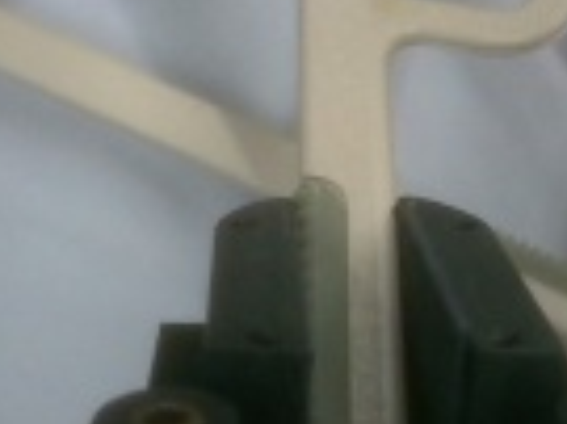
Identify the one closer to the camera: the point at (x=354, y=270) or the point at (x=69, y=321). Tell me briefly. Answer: The point at (x=354, y=270) is closest.
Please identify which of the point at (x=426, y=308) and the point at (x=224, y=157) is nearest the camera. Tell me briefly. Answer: Looks like the point at (x=426, y=308).
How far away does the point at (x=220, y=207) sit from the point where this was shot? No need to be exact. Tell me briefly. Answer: Looks like 0.18 meters.
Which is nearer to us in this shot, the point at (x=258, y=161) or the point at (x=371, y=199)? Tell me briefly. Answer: The point at (x=371, y=199), it seems.
